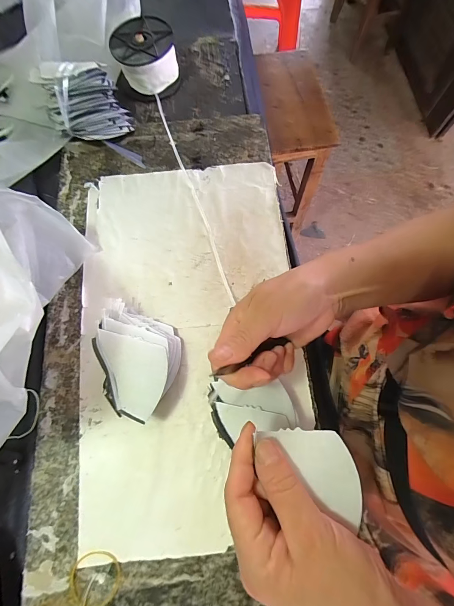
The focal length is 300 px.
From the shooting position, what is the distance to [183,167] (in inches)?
16.73

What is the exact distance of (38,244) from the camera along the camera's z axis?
339 millimetres

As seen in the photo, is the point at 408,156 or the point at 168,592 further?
the point at 408,156

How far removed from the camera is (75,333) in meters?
0.353

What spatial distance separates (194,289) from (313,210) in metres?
1.066

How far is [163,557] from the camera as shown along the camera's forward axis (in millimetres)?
286

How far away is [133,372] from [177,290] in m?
0.117

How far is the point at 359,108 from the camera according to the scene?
4.771ft

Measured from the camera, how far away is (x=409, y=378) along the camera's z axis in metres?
0.280

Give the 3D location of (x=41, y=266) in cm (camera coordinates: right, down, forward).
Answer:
(-21.1, -4.1, 34.3)

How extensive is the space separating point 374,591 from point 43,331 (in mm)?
374

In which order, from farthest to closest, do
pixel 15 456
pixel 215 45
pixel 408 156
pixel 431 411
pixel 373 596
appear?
pixel 408 156 → pixel 215 45 → pixel 15 456 → pixel 431 411 → pixel 373 596

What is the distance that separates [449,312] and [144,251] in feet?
1.074

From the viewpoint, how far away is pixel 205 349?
1.138 feet

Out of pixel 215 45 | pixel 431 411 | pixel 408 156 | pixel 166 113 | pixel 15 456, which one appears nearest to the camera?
pixel 431 411

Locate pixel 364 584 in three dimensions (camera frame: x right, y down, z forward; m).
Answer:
(0.074, 0.151, 0.162)

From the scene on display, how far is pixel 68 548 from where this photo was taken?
288 mm

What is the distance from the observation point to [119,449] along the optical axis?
12.38 inches

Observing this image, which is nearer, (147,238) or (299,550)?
(299,550)

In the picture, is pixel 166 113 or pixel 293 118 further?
pixel 293 118

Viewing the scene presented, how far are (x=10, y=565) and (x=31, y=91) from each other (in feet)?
1.927

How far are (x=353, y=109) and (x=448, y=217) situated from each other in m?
1.488

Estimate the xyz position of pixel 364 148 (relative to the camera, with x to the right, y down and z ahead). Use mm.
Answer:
(621, -694, 1364)
